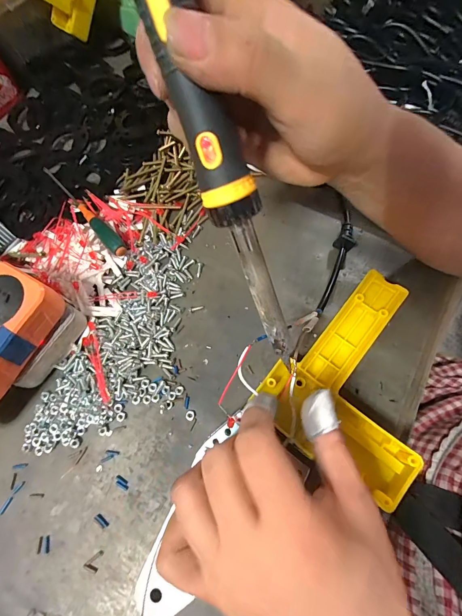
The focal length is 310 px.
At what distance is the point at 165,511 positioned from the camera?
22.6cm

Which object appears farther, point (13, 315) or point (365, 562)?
point (13, 315)

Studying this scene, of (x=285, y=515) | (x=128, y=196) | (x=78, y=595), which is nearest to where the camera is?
(x=285, y=515)

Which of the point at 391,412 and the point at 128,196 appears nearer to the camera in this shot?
the point at 391,412

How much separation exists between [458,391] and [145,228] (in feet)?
1.24

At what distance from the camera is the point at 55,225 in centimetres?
31.7

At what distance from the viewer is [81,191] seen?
331 millimetres

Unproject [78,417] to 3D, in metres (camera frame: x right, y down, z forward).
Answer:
(-0.124, 0.089, 0.251)

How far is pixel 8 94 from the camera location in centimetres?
40.5

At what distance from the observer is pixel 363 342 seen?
0.24 meters

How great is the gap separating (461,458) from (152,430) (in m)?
0.25

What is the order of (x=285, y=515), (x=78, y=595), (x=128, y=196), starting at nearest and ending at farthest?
(x=285, y=515) < (x=78, y=595) < (x=128, y=196)

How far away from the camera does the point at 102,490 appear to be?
234 millimetres

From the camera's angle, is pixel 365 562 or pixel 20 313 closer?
pixel 365 562

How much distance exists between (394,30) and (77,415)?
0.54m

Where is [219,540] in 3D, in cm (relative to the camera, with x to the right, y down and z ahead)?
(-0.5, 9.7, 12.9)

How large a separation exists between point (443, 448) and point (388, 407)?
7.5 centimetres

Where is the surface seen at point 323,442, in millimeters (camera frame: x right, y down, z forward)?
(46, 68, 156)

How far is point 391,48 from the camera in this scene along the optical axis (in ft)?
1.19

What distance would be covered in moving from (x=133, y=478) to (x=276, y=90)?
0.854ft

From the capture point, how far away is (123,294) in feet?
0.96

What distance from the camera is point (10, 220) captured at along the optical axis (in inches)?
12.84

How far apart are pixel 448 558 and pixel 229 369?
0.21 m
